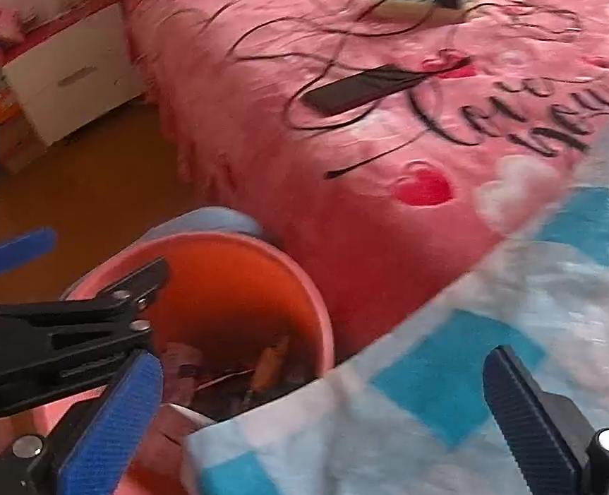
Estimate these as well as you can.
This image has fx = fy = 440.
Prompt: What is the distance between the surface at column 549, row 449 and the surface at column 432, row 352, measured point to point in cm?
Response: 10.3cm

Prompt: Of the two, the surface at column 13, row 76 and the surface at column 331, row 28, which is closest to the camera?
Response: The surface at column 331, row 28

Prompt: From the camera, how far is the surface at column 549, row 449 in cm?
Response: 7.1cm

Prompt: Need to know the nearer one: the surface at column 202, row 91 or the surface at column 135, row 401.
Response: The surface at column 135, row 401

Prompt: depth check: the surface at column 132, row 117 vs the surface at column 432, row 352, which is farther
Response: The surface at column 132, row 117

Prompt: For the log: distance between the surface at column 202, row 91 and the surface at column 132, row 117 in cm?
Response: 110.1cm

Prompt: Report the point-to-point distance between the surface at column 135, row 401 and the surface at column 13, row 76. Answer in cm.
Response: 167.1cm

